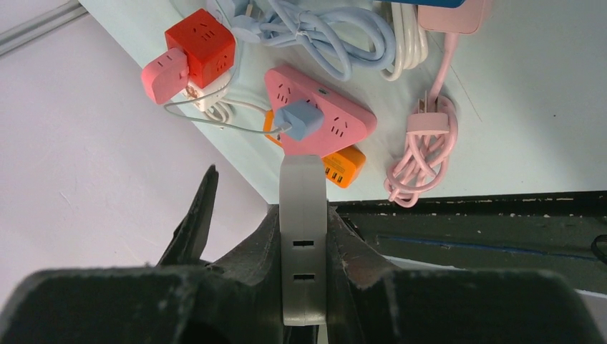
Which one is more in the foreground, the spot at column 200, row 309 or the spot at column 483, row 50? Answer in JSON. -> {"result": "spot at column 200, row 309"}
Which one is more in the foreground, the spot at column 292, row 29 or the spot at column 23, row 212? Answer in JSON. -> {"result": "spot at column 292, row 29"}
Which one is more in the foreground, the spot at column 459, row 72 or the spot at column 208, row 162? Answer in JSON. -> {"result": "spot at column 459, row 72"}
Determine whether the spot at column 566, row 101 is positioned at a distance of less than 0.4 m from the camera. Answer in JSON. -> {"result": true}
How far does the spot at column 566, row 101 sit from the spot at column 200, row 309 in m? Roughly is fine. Answer in JSON. -> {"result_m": 0.29}
